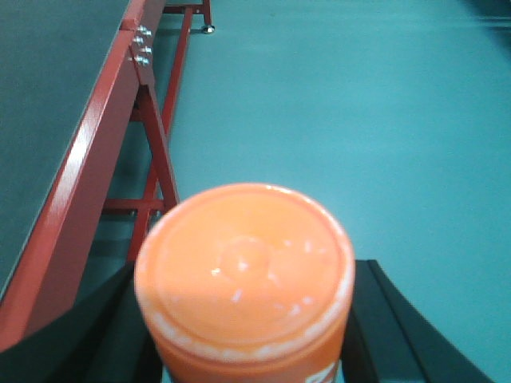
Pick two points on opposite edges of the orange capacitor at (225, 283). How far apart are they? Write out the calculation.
True size ≈ 5.2 cm
Endpoints: (134, 283), (354, 283)
Size in pixels = 354 - 134 = 220 px
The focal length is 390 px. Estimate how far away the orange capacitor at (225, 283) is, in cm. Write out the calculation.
Distance from the camera = focal length * true size / size in pixels = 390 * 5.2 / 220 = 9.2 cm
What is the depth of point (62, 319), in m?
0.096
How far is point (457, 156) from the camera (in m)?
1.601
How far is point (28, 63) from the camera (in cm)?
69.5
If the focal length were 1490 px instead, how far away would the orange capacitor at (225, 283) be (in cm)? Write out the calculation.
Distance from the camera = focal length * true size / size in pixels = 1490 * 5.2 / 220 = 35.2 cm
